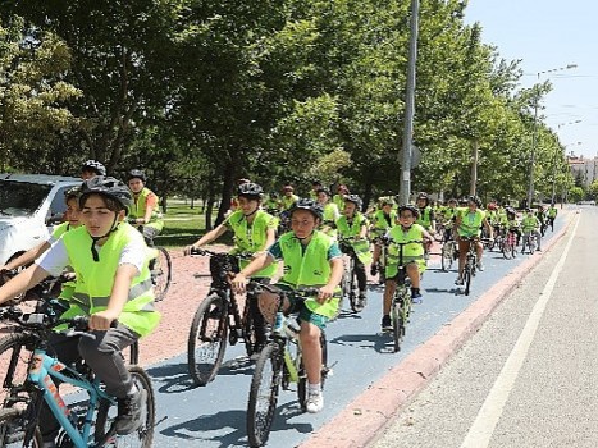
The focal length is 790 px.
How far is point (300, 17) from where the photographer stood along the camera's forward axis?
2355 centimetres

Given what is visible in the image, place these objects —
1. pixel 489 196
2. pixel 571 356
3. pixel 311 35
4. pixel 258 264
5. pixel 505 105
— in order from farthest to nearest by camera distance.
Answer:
pixel 489 196
pixel 505 105
pixel 311 35
pixel 571 356
pixel 258 264

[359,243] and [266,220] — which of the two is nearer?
[266,220]

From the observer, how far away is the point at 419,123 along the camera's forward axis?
3301 centimetres

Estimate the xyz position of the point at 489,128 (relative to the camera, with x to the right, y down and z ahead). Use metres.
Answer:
(9.11, -4.55, 37.76)

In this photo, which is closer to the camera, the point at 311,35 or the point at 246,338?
the point at 246,338

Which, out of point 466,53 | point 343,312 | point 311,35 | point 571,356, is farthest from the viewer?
point 466,53

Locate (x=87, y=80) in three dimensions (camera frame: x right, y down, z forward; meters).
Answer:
(-5.38, -3.67, 20.31)

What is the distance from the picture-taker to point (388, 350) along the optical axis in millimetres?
8812

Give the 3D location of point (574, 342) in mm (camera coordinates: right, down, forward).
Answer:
(3479, 1497, 9981)

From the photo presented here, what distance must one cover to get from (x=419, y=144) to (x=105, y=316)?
30.2 m

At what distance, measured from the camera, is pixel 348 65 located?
25.4 meters

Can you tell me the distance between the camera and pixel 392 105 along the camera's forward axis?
2885 centimetres

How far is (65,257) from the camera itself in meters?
4.18

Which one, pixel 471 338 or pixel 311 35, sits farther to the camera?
pixel 311 35

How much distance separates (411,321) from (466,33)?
30.7 meters

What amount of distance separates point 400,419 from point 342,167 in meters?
30.3

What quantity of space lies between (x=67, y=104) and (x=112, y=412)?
16.8m

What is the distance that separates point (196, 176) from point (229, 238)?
1788 centimetres

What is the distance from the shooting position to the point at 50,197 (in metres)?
10.8

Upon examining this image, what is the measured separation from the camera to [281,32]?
20870 mm

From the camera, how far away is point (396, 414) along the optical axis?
20.7 ft

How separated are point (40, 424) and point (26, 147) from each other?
1311 cm
